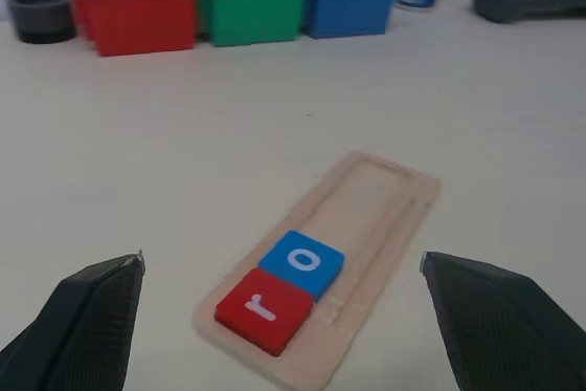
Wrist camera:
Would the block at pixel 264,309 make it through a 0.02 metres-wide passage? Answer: nope
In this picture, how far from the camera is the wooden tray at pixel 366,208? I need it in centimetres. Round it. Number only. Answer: 26
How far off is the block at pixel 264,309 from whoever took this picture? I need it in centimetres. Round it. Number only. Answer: 18
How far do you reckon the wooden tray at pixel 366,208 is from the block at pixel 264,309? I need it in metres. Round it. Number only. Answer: 0.11
